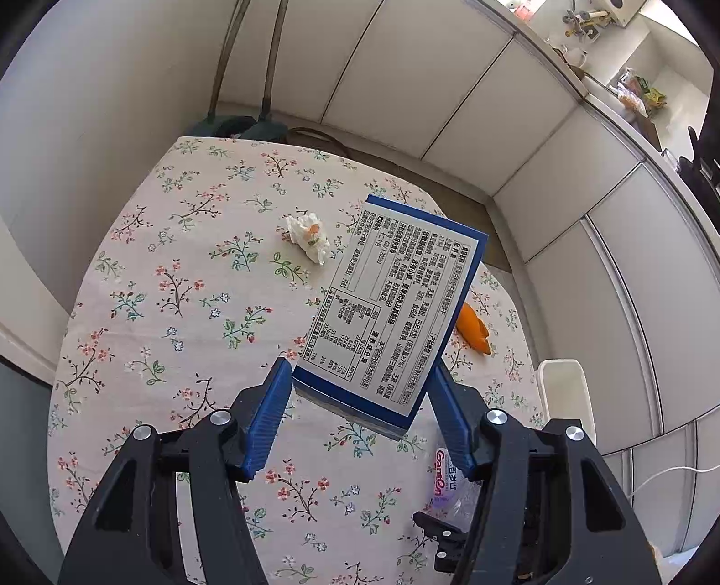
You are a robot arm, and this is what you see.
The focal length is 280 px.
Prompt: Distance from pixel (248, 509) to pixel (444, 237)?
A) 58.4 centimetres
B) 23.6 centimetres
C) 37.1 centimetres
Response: B

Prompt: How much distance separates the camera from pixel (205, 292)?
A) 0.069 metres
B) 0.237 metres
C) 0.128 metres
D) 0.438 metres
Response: B

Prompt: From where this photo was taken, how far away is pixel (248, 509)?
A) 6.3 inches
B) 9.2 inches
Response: A

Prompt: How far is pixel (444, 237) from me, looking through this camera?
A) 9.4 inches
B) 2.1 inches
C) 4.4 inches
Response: C

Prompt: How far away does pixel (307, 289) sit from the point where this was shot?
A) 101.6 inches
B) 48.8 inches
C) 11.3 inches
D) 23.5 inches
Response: C

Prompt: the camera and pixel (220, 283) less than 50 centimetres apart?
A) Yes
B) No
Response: A

